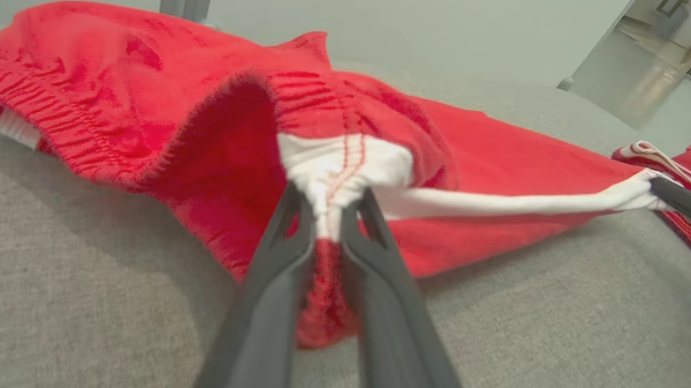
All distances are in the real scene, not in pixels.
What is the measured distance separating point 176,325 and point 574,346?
0.586 feet

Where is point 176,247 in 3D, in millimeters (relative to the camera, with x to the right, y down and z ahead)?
(-65, 21, 164)

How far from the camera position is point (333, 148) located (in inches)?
3.87

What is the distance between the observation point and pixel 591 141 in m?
0.44

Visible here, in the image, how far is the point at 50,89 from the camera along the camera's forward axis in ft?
0.50

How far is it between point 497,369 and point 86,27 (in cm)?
23.0

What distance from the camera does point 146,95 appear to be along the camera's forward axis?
0.17m

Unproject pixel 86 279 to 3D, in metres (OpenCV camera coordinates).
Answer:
(-0.088, 0.029, 0.142)

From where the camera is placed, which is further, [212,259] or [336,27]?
[336,27]

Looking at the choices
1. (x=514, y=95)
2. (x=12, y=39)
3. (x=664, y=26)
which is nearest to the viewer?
(x=12, y=39)

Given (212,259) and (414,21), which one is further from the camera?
(414,21)

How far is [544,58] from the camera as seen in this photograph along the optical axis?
1032 millimetres

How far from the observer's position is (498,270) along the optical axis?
0.23m

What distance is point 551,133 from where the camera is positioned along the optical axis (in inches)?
16.22

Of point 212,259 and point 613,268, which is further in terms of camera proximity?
point 613,268

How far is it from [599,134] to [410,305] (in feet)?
1.58

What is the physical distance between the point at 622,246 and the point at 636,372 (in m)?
0.11

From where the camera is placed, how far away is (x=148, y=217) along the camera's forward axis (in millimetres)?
168

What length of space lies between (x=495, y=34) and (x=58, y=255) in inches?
36.50

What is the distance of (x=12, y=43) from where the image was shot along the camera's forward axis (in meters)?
0.16

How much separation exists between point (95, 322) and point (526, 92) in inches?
18.90

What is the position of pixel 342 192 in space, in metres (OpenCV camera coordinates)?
(0.000, 0.000, 0.096)

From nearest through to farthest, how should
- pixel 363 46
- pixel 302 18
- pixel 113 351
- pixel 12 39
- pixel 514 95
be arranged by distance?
pixel 113 351, pixel 12 39, pixel 514 95, pixel 302 18, pixel 363 46
